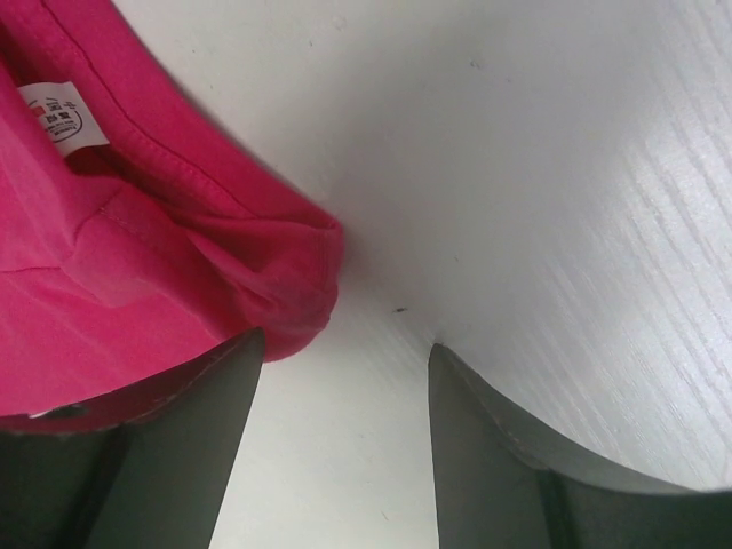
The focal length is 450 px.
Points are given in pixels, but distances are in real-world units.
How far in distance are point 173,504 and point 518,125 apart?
4.16 inches

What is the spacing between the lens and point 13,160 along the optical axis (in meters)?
0.12

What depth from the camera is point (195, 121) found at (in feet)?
0.42

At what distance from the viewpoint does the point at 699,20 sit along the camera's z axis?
0.08m

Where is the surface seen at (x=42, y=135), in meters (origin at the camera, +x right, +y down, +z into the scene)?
(-0.088, -0.039, 0.120)

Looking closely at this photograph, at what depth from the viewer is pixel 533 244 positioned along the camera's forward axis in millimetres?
117

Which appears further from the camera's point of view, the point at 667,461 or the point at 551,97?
the point at 667,461

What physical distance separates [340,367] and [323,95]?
0.10 metres

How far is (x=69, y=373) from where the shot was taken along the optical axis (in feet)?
0.71

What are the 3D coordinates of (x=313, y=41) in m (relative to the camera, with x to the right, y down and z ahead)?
(-0.013, -0.058, 0.108)

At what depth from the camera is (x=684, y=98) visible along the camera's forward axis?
0.292 feet

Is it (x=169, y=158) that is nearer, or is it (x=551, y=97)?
(x=551, y=97)

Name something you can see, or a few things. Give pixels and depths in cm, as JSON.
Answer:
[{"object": "pink hem", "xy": [285, 285], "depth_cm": 13.2}, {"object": "white label", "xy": [63, 113], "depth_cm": 13.1}]

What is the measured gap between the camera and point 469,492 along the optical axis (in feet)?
0.29

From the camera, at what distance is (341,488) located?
219 mm

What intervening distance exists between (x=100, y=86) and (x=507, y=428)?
0.471 ft

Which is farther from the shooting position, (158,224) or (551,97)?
(158,224)

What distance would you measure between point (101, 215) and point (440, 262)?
9.5 centimetres
